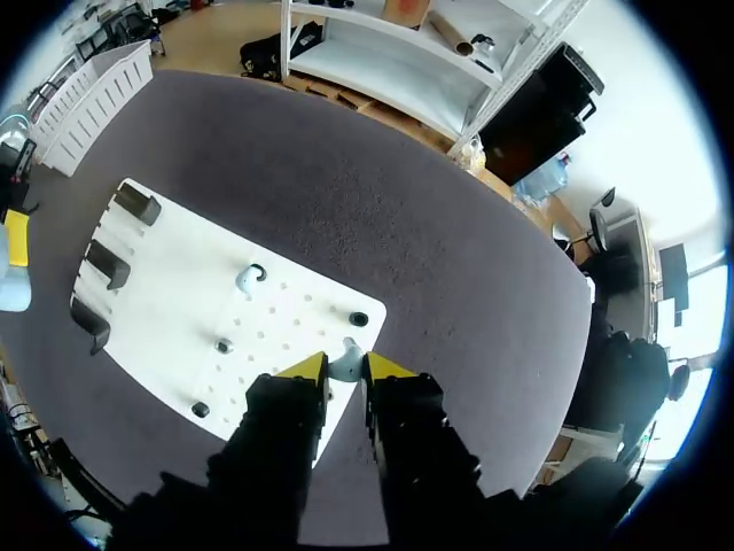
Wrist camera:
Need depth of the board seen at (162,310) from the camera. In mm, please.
148 millimetres
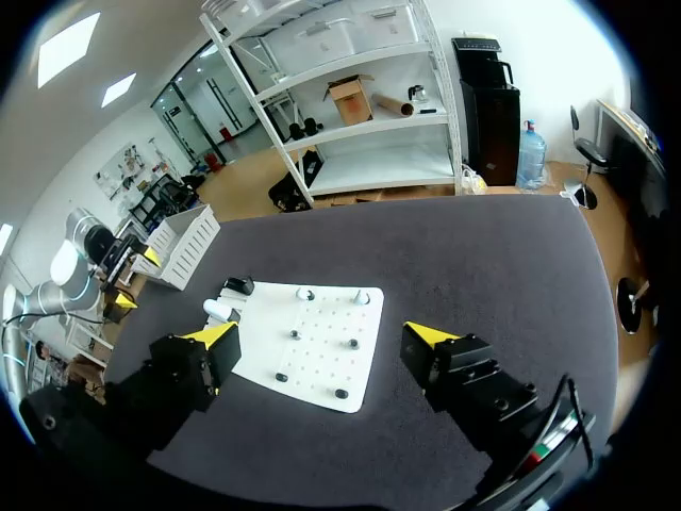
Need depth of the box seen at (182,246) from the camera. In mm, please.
465 millimetres
